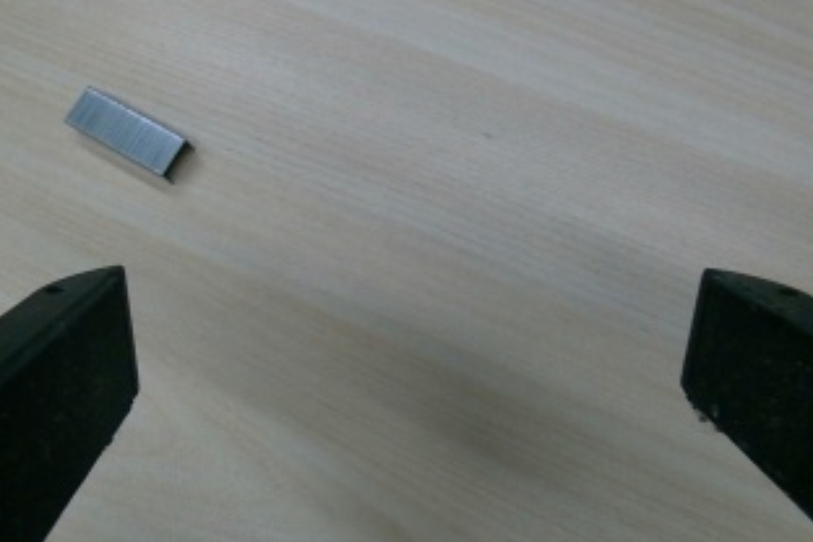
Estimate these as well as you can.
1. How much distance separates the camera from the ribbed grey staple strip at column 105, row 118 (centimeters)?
~16.0 centimeters
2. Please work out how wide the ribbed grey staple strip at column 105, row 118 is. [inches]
~0.5 inches
